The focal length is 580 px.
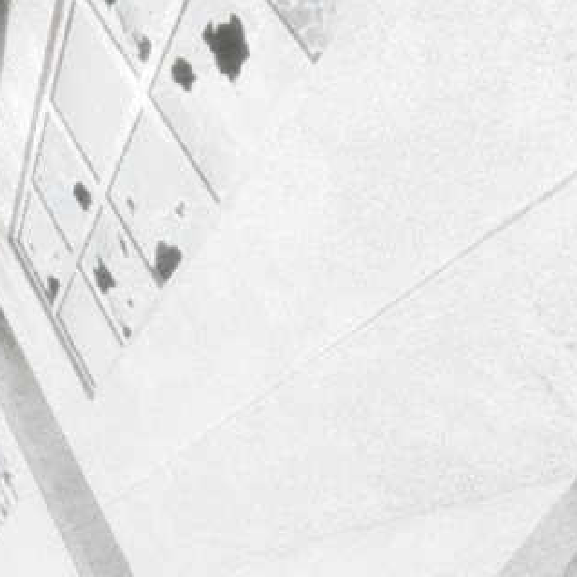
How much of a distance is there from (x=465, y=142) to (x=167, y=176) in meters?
7.83

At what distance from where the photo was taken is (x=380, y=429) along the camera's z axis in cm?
299

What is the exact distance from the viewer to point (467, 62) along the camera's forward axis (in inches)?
82.1

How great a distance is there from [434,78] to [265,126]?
9.45m

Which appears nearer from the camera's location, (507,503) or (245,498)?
(507,503)

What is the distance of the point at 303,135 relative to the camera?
270 centimetres

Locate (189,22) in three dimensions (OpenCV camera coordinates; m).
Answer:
(-1.23, -3.23, 6.85)

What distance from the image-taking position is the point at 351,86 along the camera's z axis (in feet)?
8.00

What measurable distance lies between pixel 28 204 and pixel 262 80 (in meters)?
5.16

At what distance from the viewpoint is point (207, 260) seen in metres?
3.57

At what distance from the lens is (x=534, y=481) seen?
8.10 ft

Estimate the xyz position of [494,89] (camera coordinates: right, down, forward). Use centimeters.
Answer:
(68, -68, 206)

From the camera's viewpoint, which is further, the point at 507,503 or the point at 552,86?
the point at 507,503

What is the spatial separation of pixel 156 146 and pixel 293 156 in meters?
6.76

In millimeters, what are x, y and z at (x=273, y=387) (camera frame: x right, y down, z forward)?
(-115, 587, 3513)

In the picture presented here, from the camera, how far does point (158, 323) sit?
4288 millimetres

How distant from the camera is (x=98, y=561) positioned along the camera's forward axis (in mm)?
8810

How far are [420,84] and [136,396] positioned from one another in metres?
3.73

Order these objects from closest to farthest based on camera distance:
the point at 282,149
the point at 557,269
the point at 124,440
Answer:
the point at 557,269 < the point at 282,149 < the point at 124,440

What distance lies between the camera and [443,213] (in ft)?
7.69

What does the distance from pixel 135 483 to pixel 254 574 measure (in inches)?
93.3

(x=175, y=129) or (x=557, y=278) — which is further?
(x=175, y=129)

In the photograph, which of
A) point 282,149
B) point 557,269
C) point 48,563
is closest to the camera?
point 557,269
